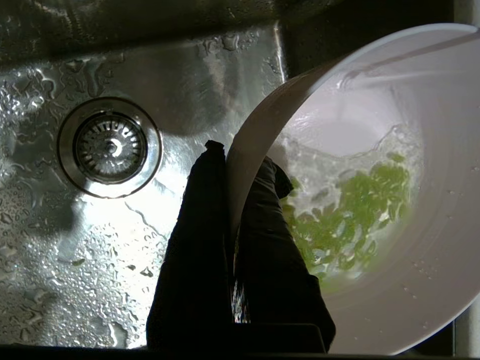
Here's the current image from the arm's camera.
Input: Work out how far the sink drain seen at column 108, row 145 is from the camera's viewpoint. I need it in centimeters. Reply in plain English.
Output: The distance between the lens and the sink drain seen at column 108, row 145 is 37.3 cm.
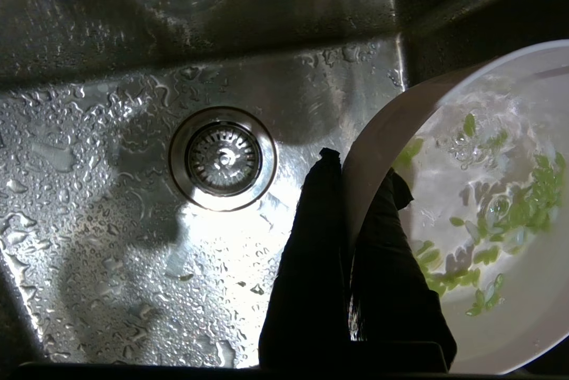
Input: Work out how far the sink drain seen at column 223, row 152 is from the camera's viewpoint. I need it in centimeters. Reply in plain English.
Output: The distance between the lens and the sink drain seen at column 223, row 152 is 37.9 cm.
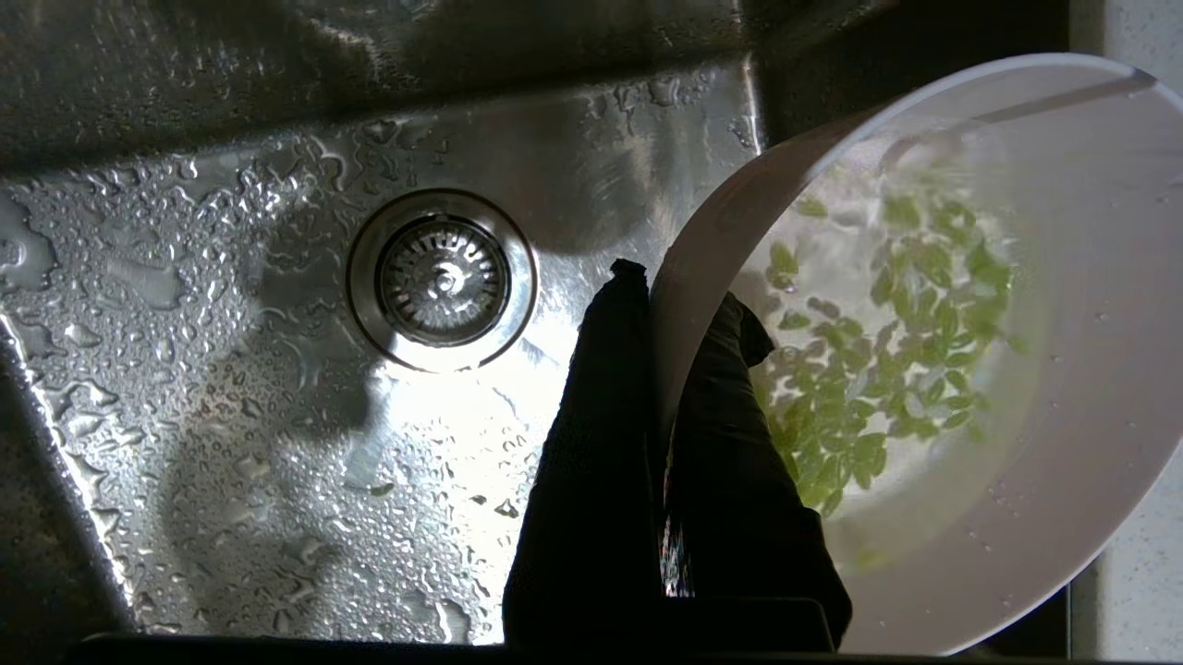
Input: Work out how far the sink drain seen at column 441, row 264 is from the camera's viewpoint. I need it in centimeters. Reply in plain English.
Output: The distance between the lens and the sink drain seen at column 441, row 264 is 37.6 cm.
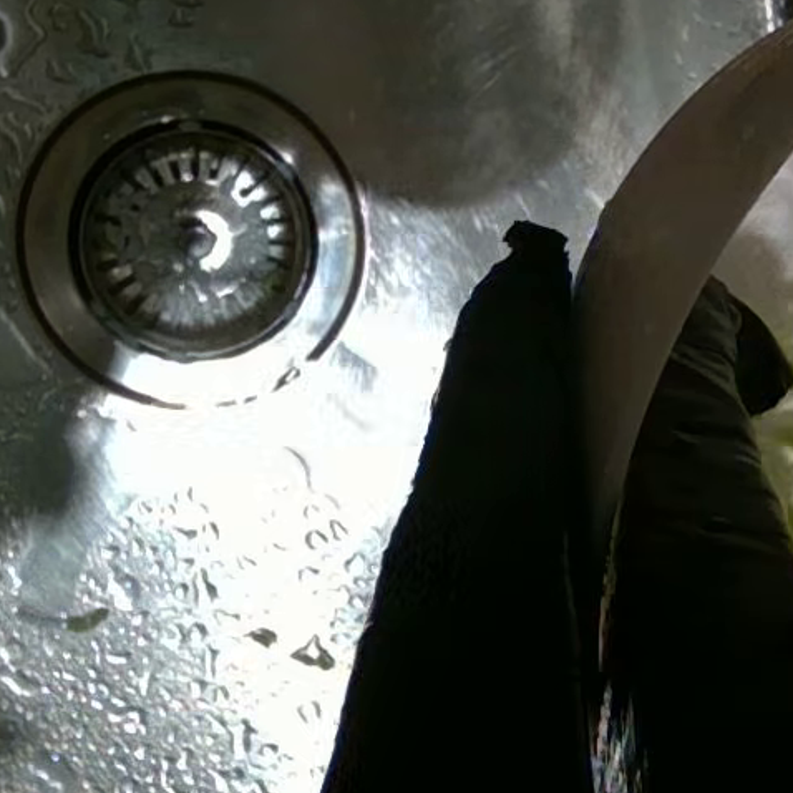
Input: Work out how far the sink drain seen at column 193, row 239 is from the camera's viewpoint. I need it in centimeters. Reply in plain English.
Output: The distance between the lens and the sink drain seen at column 193, row 239 is 37.3 cm.
